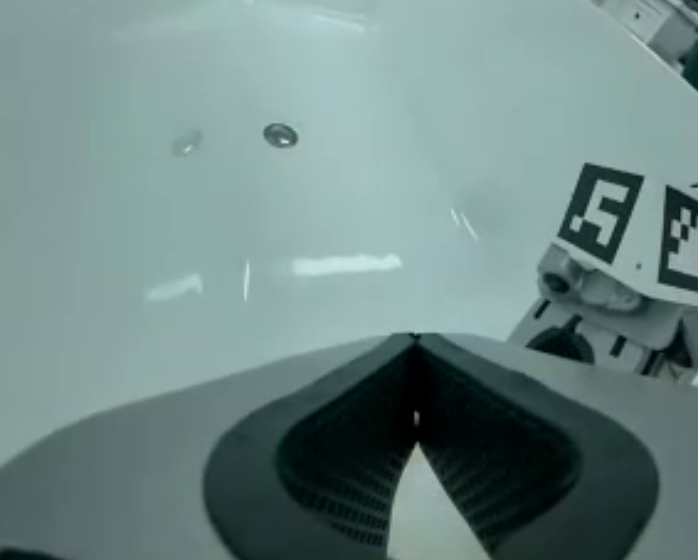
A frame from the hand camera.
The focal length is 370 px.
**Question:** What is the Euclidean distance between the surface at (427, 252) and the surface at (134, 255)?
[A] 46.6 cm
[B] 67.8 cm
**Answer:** [A] 46.6 cm

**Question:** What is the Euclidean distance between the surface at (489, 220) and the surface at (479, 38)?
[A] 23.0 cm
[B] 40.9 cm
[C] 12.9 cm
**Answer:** [B] 40.9 cm

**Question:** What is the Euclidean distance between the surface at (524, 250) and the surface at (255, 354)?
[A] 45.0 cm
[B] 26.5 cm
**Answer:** [A] 45.0 cm

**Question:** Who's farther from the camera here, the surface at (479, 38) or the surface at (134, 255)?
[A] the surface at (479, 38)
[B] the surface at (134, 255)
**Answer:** [A] the surface at (479, 38)

